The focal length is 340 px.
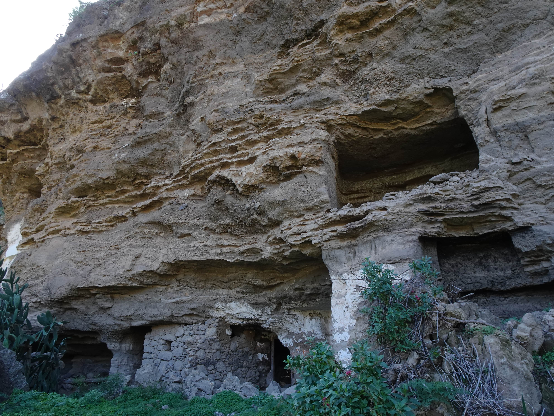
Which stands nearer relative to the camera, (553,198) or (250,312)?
(553,198)

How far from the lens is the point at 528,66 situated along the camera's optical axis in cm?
401

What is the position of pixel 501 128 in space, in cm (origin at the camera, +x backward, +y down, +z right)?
(-402, -94, 264)

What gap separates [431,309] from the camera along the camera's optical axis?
133 inches

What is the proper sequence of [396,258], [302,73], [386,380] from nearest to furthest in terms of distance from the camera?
[386,380]
[396,258]
[302,73]

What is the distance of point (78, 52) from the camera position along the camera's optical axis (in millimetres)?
8258

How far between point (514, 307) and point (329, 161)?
2.99 metres

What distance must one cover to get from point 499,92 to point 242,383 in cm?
560

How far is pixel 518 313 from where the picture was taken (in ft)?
12.5

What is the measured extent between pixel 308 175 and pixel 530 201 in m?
2.64

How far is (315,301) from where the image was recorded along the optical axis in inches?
220

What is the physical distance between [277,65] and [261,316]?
443 cm

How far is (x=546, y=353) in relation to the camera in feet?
9.53

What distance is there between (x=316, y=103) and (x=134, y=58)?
17.1 ft

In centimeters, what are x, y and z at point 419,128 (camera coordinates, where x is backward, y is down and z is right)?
(-520, -121, 216)

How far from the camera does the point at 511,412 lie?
8.65ft

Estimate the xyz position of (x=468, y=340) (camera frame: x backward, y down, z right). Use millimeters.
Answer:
(-3152, 1221, 1765)

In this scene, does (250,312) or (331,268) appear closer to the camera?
(331,268)

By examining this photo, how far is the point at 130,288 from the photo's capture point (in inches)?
244

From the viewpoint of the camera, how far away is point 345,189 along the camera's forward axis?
6.24m

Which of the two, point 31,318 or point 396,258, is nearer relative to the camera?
point 396,258

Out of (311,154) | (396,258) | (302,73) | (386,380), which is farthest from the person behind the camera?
(302,73)

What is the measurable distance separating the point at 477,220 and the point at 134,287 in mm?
5523
